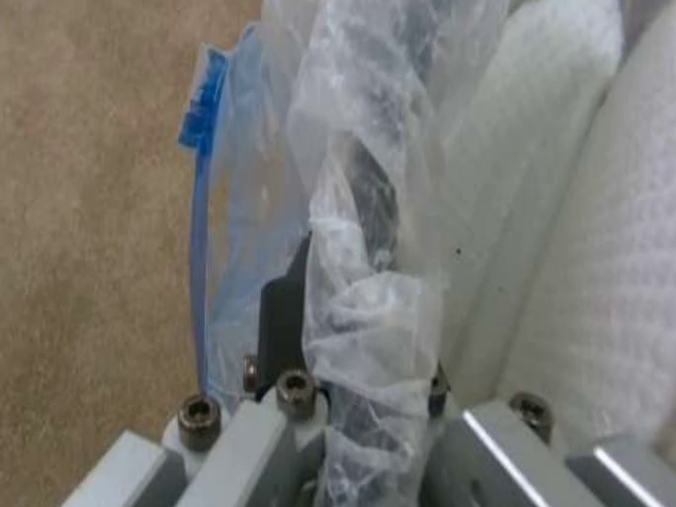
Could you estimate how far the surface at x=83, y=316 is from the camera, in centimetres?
approximately 41.1 centimetres
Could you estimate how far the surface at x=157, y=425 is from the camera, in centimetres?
approximately 38.2 centimetres
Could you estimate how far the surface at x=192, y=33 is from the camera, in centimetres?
approximately 64.7 centimetres
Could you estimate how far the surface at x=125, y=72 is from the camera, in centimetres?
approximately 57.6 centimetres
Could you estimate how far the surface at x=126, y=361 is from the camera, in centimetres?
approximately 40.1 centimetres
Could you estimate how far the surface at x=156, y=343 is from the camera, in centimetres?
approximately 41.7 centimetres
